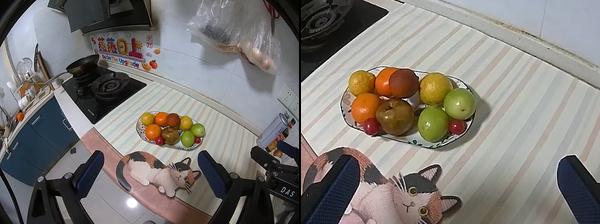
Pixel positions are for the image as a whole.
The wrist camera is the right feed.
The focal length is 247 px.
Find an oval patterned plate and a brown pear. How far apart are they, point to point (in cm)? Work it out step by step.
Oval patterned plate: at (346, 120), depth ≈ 44.8 cm
Brown pear: at (394, 117), depth ≈ 40.0 cm
Gap across the image ≈ 11.3 cm
Depth gap = 44.8 − 40.0 = 4.8 cm
Distance = √(gap across the image² + depth gap²) = √(11.3² + 4.8²) = 12.3 cm
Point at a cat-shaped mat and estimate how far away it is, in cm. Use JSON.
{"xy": [395, 191], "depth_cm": 38.5}
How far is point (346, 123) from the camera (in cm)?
47.6
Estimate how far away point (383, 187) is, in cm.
39.0
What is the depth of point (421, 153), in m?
0.43
